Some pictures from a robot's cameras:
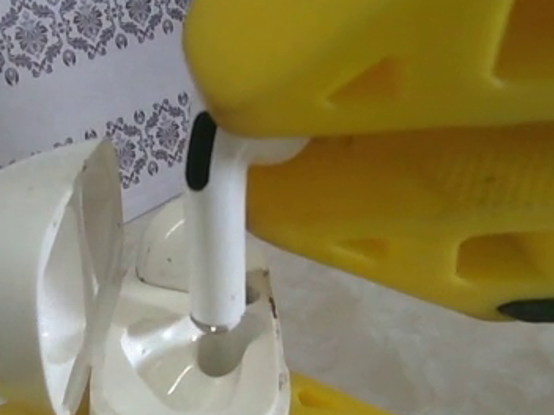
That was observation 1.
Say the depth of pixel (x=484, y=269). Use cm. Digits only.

7.1

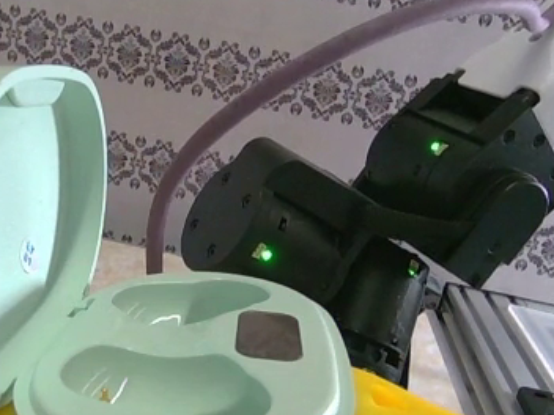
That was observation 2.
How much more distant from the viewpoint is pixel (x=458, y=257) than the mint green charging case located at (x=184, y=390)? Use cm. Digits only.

20.8

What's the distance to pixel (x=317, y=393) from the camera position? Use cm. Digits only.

7.8

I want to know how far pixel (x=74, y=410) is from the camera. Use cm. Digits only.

7.1

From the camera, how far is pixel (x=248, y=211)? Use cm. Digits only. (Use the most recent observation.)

26.5

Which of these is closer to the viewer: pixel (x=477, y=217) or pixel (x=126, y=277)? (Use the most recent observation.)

pixel (x=477, y=217)

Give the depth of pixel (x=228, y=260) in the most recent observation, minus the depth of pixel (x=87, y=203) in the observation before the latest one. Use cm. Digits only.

19.1

